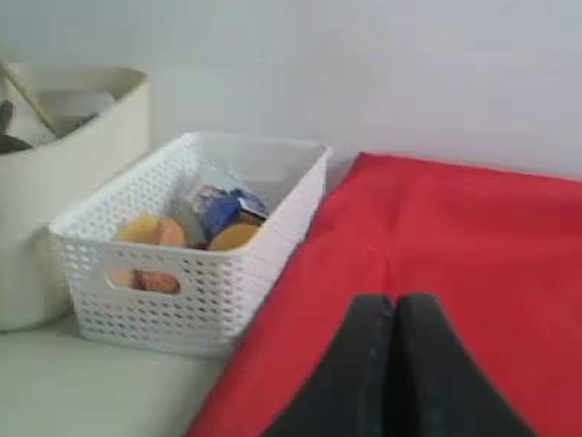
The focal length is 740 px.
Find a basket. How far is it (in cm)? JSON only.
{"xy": [200, 320], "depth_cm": 50.6}
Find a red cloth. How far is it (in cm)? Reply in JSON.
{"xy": [566, 302], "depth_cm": 57.3}
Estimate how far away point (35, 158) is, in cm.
50.5
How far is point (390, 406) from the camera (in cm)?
9.9
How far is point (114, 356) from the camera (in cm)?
52.0
